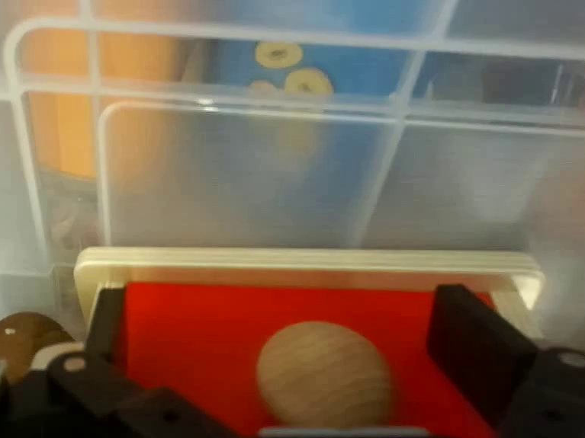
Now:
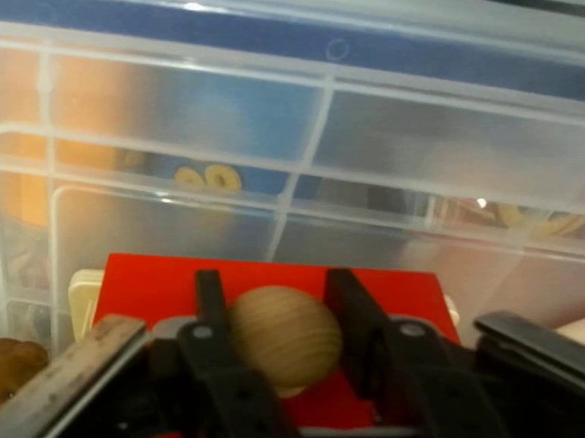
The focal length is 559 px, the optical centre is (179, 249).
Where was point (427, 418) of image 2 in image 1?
on the gripper
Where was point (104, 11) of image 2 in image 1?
out of view
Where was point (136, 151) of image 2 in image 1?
[204, 39]
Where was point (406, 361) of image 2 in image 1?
on the gripper
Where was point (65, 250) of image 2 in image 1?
[118, 193]
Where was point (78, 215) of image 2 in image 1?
[132, 144]
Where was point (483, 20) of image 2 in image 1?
out of view
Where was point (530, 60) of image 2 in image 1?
out of view
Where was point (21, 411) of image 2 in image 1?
on the gripper
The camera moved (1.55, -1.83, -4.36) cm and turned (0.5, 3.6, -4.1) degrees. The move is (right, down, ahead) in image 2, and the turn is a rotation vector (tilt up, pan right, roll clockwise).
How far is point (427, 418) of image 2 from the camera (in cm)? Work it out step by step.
Match in image 1: it moves with the camera, so can't triangulate
Depth ≈ 9.1 cm
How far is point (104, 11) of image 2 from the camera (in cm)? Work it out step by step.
Match in image 1: out of view, so can't triangulate
Depth ≈ 15.5 cm
